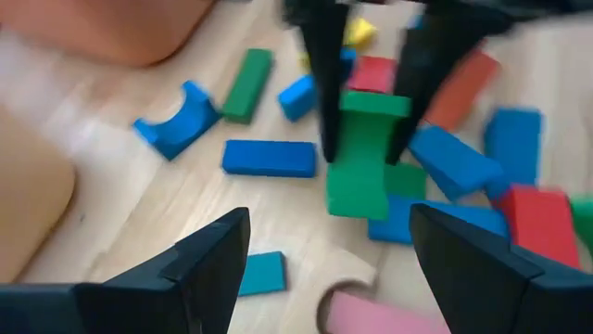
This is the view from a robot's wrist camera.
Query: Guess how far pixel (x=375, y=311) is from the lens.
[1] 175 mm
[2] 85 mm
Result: [1]
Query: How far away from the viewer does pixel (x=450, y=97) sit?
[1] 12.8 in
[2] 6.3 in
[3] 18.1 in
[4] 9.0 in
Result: [4]
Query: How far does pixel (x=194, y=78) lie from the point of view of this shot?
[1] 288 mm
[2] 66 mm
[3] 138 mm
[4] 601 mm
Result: [1]
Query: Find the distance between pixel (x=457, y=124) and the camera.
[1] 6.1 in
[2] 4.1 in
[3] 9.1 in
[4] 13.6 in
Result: [3]
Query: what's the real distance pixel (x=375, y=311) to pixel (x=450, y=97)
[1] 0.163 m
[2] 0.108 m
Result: [1]
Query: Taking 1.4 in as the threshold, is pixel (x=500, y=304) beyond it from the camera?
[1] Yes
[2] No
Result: [1]
